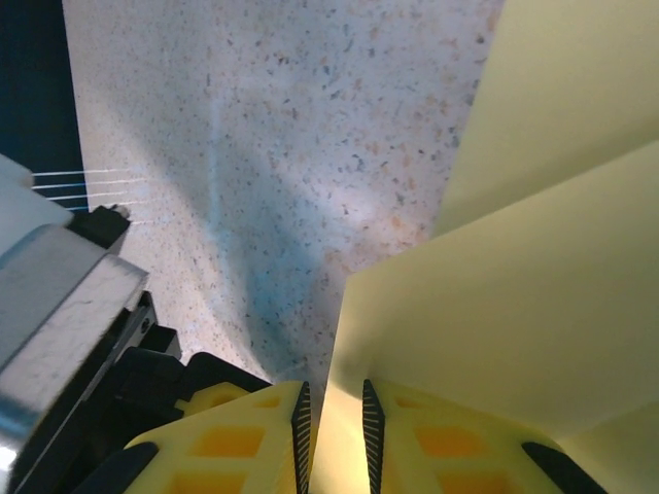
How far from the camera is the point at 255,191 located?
0.166 meters

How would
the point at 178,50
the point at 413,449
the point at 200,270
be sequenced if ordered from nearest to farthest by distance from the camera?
the point at 413,449 → the point at 178,50 → the point at 200,270

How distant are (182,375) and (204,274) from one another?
107 millimetres

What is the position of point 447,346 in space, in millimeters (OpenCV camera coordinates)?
(21, 17, 73)

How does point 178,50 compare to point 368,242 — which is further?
point 178,50

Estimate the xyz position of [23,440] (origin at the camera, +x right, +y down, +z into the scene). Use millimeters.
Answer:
(-47, 29, 61)

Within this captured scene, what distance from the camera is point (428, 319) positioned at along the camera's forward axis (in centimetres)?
7.5

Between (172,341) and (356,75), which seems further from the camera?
(172,341)

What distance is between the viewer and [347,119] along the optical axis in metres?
0.115

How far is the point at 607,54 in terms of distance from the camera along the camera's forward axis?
6.1 cm

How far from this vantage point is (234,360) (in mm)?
220

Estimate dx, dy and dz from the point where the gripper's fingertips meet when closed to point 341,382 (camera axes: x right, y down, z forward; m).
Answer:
(0.001, -0.001, 0.009)

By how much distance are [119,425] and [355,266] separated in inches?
3.41

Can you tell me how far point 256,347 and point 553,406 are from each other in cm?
15.1

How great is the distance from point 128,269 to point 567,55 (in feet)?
0.300

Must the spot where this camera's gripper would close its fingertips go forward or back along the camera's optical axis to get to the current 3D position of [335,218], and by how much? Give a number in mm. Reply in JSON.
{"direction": "forward", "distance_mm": 35}

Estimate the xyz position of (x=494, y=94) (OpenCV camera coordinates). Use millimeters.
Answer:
(32, -31, 79)

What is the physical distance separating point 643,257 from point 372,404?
0.052 meters

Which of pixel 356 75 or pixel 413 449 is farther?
pixel 356 75

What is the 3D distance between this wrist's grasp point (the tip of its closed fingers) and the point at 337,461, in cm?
3.0

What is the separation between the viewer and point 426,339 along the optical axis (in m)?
0.076

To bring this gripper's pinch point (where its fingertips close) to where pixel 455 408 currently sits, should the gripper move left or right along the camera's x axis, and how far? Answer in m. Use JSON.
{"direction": "right", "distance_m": 0.021}

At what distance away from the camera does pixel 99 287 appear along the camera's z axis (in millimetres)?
78

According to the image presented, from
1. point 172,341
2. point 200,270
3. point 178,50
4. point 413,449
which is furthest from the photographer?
point 200,270

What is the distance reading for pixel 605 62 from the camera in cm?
6.1

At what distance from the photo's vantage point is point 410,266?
0.251ft
